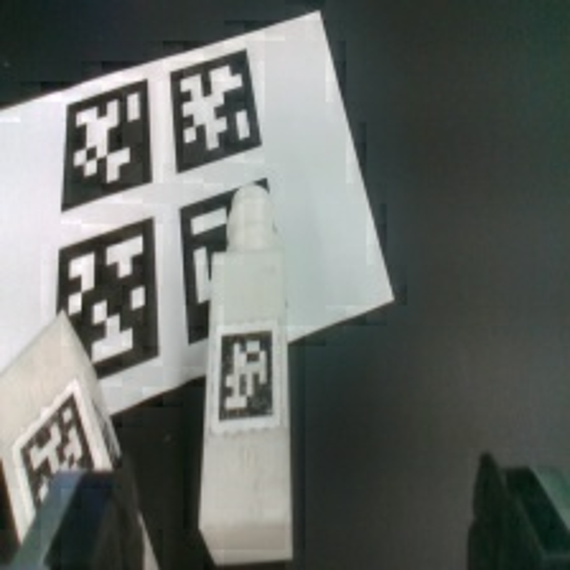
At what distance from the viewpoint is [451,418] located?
0.172 meters

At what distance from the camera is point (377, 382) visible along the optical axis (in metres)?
0.178

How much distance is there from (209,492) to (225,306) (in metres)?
0.042

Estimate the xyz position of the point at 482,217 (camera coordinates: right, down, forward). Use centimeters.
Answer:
(9.8, -1.8, 20.5)

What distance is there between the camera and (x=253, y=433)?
139mm

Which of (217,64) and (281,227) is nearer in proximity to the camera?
(281,227)

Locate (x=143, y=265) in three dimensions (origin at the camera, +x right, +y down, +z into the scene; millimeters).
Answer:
(-72, -4, 201)

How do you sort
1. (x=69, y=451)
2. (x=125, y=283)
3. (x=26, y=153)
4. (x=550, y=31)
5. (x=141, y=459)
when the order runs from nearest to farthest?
1. (x=69, y=451)
2. (x=141, y=459)
3. (x=125, y=283)
4. (x=26, y=153)
5. (x=550, y=31)

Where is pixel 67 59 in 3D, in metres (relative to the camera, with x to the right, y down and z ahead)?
(-0.139, -0.078, 0.253)

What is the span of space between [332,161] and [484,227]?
80 millimetres

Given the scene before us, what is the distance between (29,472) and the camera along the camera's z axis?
0.139m

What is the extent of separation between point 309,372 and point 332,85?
0.108m

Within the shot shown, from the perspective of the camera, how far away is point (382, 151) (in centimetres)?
22.1

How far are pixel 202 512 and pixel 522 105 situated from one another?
213 millimetres

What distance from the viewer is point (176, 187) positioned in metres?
0.217

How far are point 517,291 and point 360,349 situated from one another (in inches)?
3.05

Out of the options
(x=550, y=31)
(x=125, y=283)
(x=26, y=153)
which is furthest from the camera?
(x=550, y=31)

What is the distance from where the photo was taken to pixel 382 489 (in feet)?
0.534

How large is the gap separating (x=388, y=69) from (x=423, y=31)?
3.1 cm

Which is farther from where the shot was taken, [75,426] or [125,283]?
[125,283]

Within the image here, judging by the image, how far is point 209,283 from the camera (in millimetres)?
197

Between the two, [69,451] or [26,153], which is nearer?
[69,451]

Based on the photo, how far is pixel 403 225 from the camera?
0.205 metres
